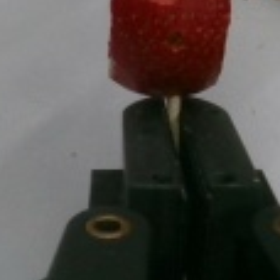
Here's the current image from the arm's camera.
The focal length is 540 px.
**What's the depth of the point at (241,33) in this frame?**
16.3 cm.

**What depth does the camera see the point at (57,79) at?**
14.8 cm.

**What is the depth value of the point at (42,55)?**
15.2 cm.

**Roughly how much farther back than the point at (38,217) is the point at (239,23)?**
3.5 cm.

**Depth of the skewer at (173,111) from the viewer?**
9.1 cm.

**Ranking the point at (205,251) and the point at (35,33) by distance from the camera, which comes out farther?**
The point at (35,33).

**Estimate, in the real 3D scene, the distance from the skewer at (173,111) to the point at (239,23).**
8.4 cm.

